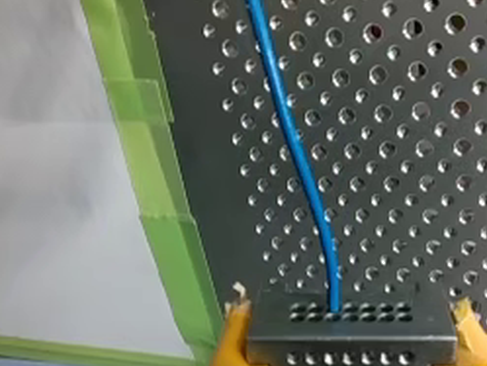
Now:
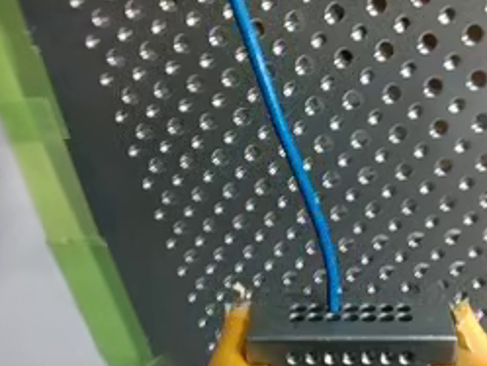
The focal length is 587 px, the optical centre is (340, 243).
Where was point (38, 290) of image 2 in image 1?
[124, 260]
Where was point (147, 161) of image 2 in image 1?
[247, 150]
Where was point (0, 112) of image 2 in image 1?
[111, 91]
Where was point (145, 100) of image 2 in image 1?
[253, 92]
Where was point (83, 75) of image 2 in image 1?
[196, 63]
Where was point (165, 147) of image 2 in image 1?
[266, 138]
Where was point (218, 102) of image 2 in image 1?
[323, 99]
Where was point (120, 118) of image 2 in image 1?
[226, 106]
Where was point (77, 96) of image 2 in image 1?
[187, 82]
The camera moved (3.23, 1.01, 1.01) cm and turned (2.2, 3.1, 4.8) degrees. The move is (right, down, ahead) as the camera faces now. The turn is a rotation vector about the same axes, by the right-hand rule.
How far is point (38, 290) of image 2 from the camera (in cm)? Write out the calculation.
Match in image 1: (124, 260)
Lens distortion: small
With the camera's turn undone = (124, 260) rotated by (-2.2, -3.1, -4.8) degrees = (90, 303)
Parallax in x = 90 - 38 = 52 px
Pixels from centre = 90 - 340 = -250 px
Depth = (focal length * move right - pixels from centre * move ahead) / parallax = (587 * 3.23 - (-250) * 1.01) / 52 = (1896.01 - (-252.5)) / 52 = 2148.51 / 52 = 41.3 cm
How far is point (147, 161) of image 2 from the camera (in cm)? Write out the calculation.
Match in image 1: (247, 150)
Lens distortion: small
With the camera's turn undone = (247, 150) rotated by (-2.2, -3.1, -4.8) degrees = (208, 182)
Parallax in x = 208 - 147 = 61 px
Pixels from centre = 208 - 340 = -132 px
Depth = (focal length * move right - pixels from centre * move ahead) / parallax = (587 * 3.23 - (-132) * 1.01) / 61 = (1896.01 - (-133.32)) / 61 = 2029.33 / 61 = 33.3 cm
